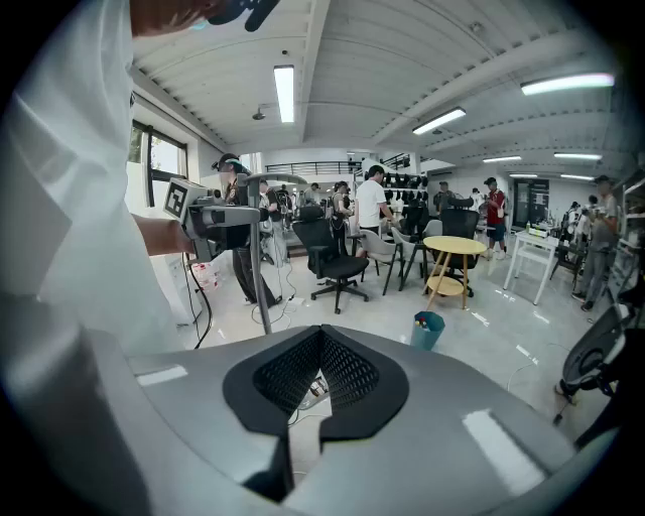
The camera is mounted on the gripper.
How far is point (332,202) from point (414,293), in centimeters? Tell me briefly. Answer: The distance of point (332,202) from point (414,293) is about 188.8 cm.
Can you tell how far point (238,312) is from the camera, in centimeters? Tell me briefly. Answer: The distance between the lens and point (238,312) is 155.8 cm.
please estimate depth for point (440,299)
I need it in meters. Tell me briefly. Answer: Relative to the camera, point (440,299) sits at a depth of 1.450 m.
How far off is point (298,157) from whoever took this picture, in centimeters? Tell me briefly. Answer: Relative to the camera, point (298,157) sits at a depth of 778.6 cm.
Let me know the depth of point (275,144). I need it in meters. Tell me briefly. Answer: From the viewpoint of this photo, point (275,144) is 3.118 m away.
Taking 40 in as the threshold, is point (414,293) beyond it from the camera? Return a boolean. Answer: true
